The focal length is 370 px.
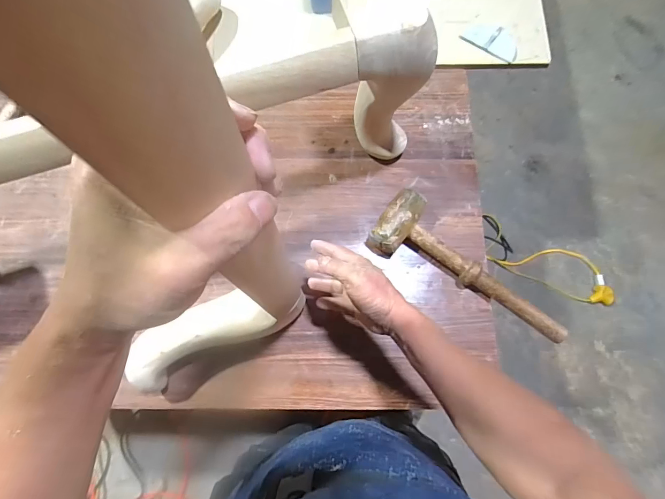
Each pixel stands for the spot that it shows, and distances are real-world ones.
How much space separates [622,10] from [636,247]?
3.589 feet

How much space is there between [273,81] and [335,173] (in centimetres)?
28.6

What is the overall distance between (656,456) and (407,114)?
1472mm

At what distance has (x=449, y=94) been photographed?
74.5 centimetres

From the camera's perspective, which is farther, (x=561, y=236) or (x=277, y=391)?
(x=561, y=236)

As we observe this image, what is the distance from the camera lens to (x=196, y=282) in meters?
0.172

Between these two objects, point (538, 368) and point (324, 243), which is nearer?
point (324, 243)

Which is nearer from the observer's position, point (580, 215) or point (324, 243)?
point (324, 243)

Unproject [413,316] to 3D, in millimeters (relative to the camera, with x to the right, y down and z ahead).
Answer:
(93, 77, 422)

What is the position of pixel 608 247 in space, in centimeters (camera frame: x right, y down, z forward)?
(107.6, -0.9, 143.1)

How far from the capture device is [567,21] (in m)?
1.731

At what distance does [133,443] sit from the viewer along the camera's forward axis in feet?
4.360

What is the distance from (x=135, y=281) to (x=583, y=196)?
5.736 feet

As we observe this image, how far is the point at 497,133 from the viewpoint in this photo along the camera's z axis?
154.2 centimetres

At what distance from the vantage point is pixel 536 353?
1329mm

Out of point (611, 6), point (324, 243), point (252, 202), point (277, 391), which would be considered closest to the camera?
point (252, 202)

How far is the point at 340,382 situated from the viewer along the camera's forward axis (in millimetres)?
612

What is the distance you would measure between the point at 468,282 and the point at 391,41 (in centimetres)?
38.8

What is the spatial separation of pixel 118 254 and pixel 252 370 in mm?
495

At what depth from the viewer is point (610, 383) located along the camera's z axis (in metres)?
1.336

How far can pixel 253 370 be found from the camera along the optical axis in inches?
24.24

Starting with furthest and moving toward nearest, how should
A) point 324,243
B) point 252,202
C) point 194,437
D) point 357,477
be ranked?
point 194,437, point 324,243, point 357,477, point 252,202

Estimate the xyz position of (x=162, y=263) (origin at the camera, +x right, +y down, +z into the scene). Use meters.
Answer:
(-0.076, 0.006, 0.163)
